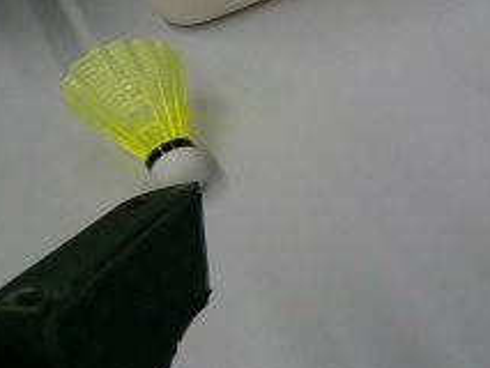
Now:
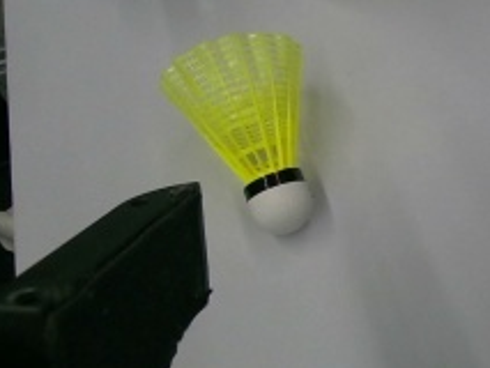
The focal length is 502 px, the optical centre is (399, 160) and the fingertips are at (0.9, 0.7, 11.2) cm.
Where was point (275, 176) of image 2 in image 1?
[169, 145]
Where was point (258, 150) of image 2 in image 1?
[153, 127]
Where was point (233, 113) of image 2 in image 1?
[127, 101]
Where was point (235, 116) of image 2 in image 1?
[129, 102]
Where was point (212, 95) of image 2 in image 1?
[107, 89]
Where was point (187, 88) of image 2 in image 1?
[84, 89]
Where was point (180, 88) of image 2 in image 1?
[78, 91]
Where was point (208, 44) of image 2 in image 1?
[97, 50]
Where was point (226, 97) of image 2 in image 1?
[119, 89]
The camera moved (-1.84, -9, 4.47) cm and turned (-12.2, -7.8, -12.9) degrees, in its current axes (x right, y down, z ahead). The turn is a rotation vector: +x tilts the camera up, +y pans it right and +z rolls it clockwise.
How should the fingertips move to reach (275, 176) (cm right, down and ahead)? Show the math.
In image 1: (169, 145)
Lens distortion: small
Corrected for the turn = (169, 145) rotated by (12.2, 7.8, 12.9) degrees = (261, -4)
Parallax in y = -4 − 176 = -180 px
Pixels from centre = -4 − 160 = -164 px
Depth = (focal length × move down − pixels from centre × move ahead) / parallax = (502 × (-9) − (-164) × 4.47) / (-180) = (-4518 − (-733.08)) / (-180) = -3784.92 / (-180) = 21.0 cm
Right of the camera = (x − centre x) × depth / focal length = (275 − 399) × 21.0 / 502 = -5.2 cm
Down from the camera = (y − centre y) × depth / focal length = (176 − 160) × 21.0 / 502 = 0.7 cm
Offset = (right, down, depth) − fingertips = (-5.2, 0.7, 21.0) − (0.9, 0.7, 11.2) = (-6.1, 0.0, 9.8) cm
Between the fingers? no
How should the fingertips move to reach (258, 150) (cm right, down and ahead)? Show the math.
In image 1: (153, 127)
Lens distortion: small
Corrected for the turn = (153, 127) rotated by (12.2, 7.8, 12.9) degrees = (248, -25)
Parallax in y = -25 − 150 = -175 px
Pixels from centre = -25 − 160 = -185 px
Depth = (focal length × move down − pixels from centre × move ahead) / parallax = (502 × (-9) − (-185) × 4.47) / (-175) = (-4518 − (-826.95)) / (-175) = -3691.05 / (-175) = 21.1 cm
Right of the camera = (x − centre x) × depth / focal length = (258 − 399) × 21.1 / 502 = -5.9 cm
Down from the camera = (y − centre y) × depth / focal length = (150 − 160) × 21.1 / 502 = -0.4 cm
Offset = (right, down, depth) − fingertips = (-5.9, -0.4, 21.1) − (0.9, 0.7, 11.2) = (-6.8, -1.1, 9.9) cm
Between the fingers? no
